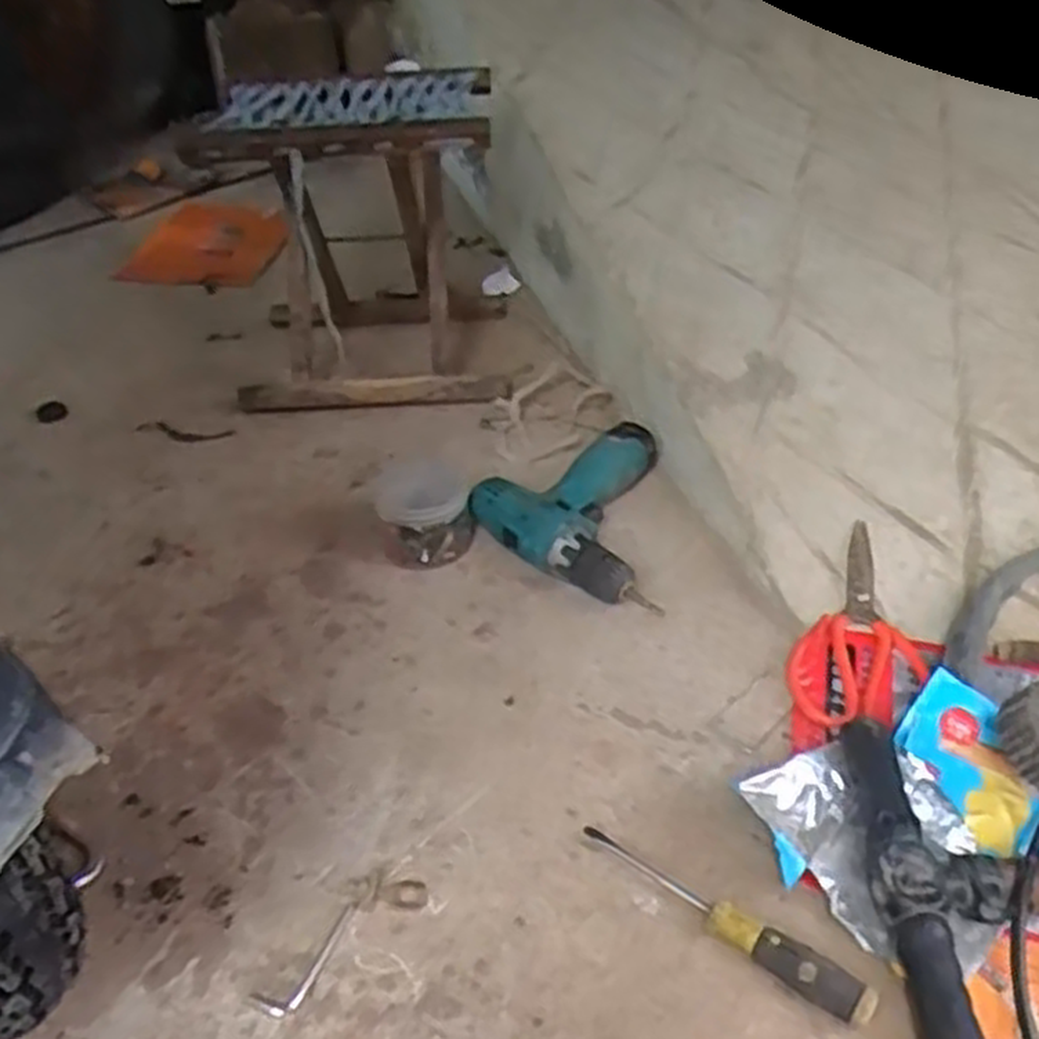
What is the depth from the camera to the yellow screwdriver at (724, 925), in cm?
60.1
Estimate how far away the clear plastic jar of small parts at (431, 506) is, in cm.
89.3
